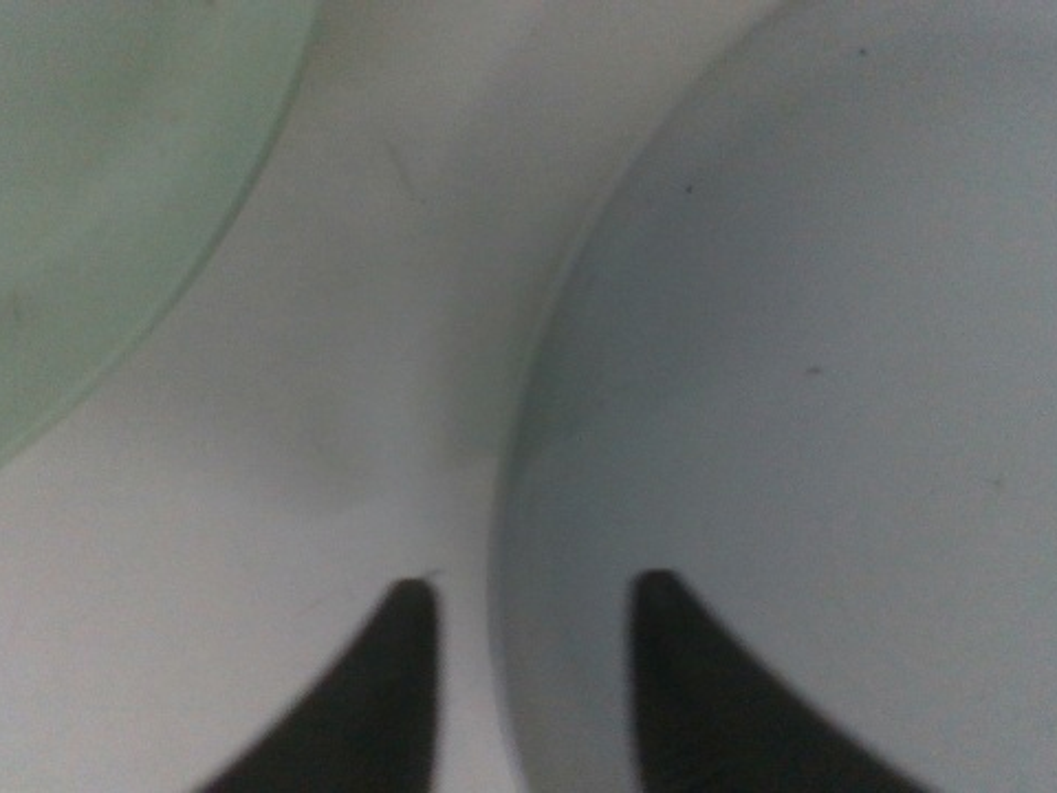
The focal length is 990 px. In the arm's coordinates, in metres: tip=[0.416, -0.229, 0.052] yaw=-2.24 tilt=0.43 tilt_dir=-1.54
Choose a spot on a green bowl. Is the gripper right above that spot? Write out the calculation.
Green bowl: pixel (1, 243)
Going straight down, the gripper lands at: (469, 570)
Error right in the image ~ -0.059 m
Error up in the image ~ 0.050 m
Image right, in the arm's axes = (cos(yaw), sin(yaw)) = (cos(-2.24), sin(-2.24)) = (-0.620, -0.784)
Image up, in the arm's axes = (-sin(yaw), cos(yaw)) = (0.784, -0.620)
Move = error right * image right + error up * image up = -0.059 * (-0.620, -0.784) + 0.050 * (0.784, -0.620) = (0.076, 0.015) m
Target = tip + move = (0.416, -0.229) + (0.076, 0.015) = (0.492, -0.214) m
Distance to move = sqrt(0.076**2 + 0.015**2) = 0.077 m
Lined up (within 0.02 m)? 0.077 >= 0.02, so no
